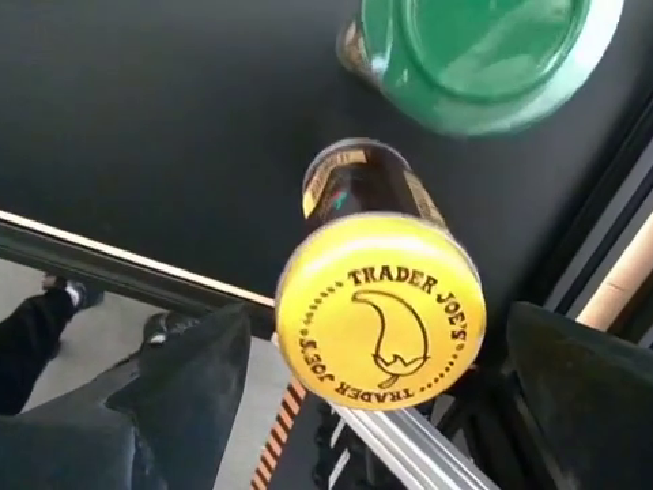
For the TCP to aim directly at the green-lidded jar near (476, 63), the required in-plane correction is 2 cm to the right and 6 cm up.
To face the yellow-lidded jar near (380, 300) head-on, the hand should translate 0 cm to the left and 2 cm up.
In camera coordinates, the green-lidded jar near (476, 63) has a depth of 8 cm.
